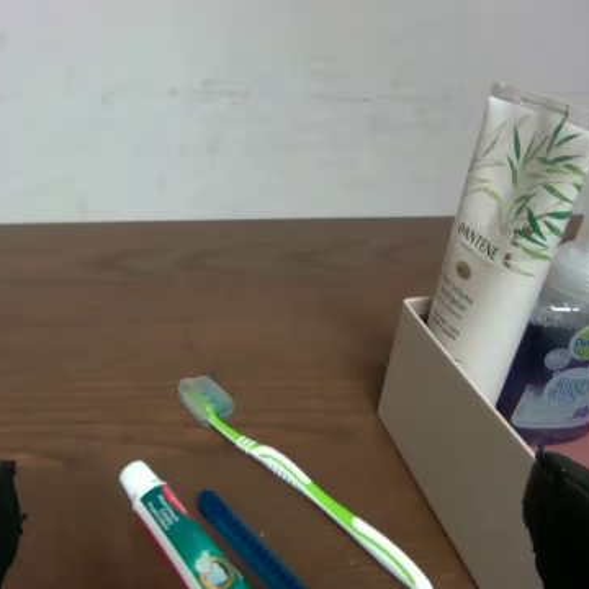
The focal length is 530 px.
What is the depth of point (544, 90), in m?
0.609
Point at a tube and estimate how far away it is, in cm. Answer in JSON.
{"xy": [540, 138], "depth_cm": 22.8}
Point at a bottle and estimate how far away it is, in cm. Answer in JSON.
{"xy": [588, 319], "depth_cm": 29.1}
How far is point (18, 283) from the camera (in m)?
0.478
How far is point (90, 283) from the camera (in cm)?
48.6
